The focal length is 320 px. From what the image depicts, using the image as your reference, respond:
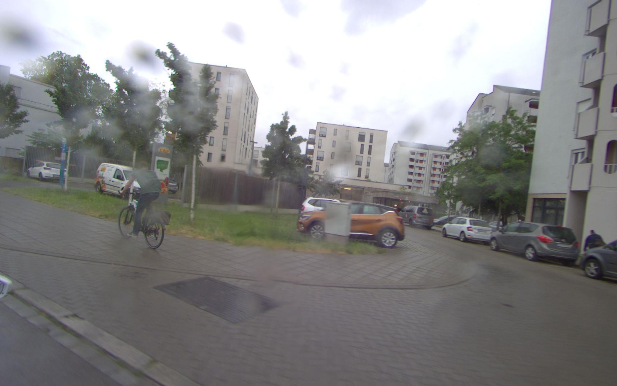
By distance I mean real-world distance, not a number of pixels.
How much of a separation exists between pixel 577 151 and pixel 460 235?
768 cm

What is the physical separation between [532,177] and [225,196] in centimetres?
2032

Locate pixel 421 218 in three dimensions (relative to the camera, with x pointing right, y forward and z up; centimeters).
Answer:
(963, 2734, -139)

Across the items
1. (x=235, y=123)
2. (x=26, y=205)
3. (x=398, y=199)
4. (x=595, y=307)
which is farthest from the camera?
(x=235, y=123)

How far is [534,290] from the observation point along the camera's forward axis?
7.07m

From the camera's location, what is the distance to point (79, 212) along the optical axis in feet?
34.3

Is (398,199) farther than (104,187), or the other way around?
(398,199)

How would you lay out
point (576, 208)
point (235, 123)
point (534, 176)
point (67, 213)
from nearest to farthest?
point (67, 213), point (576, 208), point (534, 176), point (235, 123)

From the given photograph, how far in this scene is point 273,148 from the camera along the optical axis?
61.6 ft

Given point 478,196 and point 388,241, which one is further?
point 478,196

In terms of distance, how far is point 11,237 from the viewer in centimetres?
642

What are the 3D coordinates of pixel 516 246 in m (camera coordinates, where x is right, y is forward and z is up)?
(9.31, 14.31, -1.95)

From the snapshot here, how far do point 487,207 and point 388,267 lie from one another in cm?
2364

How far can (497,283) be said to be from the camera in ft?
24.2

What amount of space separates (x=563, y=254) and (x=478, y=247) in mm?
4105

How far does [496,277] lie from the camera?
8.24 metres

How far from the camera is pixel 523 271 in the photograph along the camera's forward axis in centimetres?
979

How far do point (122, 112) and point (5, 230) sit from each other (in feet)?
20.0

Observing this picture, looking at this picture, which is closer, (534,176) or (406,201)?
(534,176)

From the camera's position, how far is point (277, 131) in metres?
18.2

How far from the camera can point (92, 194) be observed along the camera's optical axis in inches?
665

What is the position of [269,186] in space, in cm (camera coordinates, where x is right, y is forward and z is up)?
(-309, 2431, 115)

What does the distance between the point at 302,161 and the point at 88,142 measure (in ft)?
77.0
